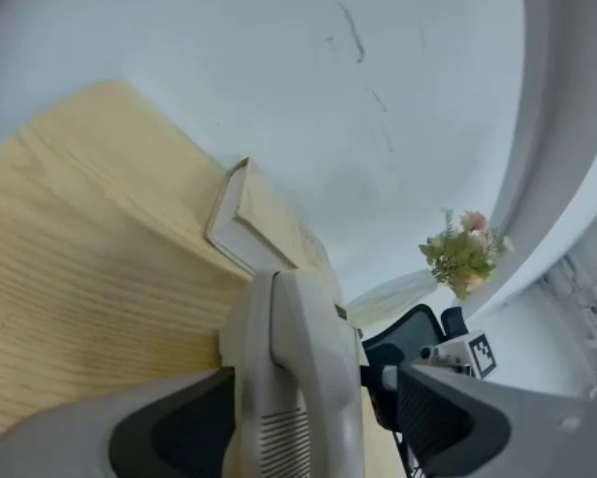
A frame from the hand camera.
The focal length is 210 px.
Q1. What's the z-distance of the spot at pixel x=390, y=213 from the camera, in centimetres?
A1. 46.7 centimetres

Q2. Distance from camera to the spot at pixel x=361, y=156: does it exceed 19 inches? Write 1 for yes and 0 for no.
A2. 0

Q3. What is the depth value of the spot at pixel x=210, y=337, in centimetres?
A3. 14.5 centimetres

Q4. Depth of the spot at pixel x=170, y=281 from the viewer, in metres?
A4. 0.142 metres

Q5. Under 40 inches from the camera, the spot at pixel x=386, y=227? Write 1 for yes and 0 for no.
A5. 1

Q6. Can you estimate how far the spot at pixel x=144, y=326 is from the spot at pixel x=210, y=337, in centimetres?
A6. 5.2 centimetres

